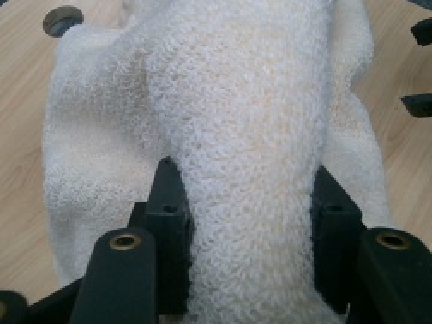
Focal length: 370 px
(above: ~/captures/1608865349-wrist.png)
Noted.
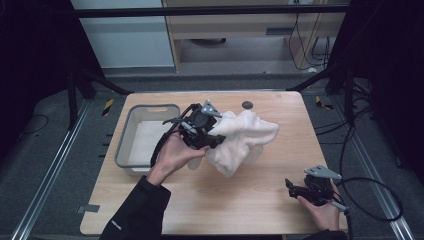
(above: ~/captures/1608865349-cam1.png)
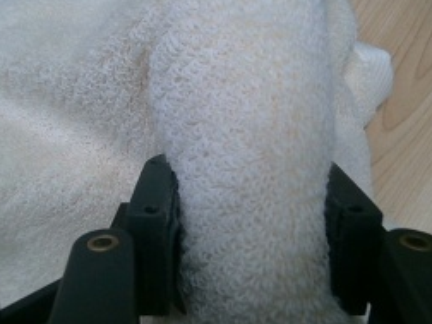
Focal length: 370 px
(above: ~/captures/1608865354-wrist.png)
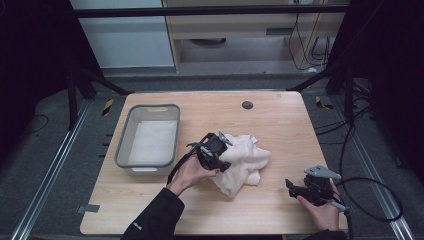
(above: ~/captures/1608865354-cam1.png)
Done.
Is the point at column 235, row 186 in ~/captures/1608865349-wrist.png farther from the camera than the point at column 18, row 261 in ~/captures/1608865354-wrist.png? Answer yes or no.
No.
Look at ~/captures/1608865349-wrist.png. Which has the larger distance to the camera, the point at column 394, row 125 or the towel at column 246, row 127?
The point at column 394, row 125.
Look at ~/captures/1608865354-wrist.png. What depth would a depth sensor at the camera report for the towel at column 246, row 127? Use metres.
0.088 metres.
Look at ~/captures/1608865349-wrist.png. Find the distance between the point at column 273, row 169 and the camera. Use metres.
0.086 metres.
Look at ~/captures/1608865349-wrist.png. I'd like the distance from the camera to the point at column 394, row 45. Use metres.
0.412 metres.
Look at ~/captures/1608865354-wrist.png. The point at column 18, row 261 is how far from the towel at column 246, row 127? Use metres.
0.106 metres.
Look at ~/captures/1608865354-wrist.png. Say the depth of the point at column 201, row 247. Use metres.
0.085 metres.
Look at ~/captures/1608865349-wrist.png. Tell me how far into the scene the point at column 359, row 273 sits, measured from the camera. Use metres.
0.075 metres.
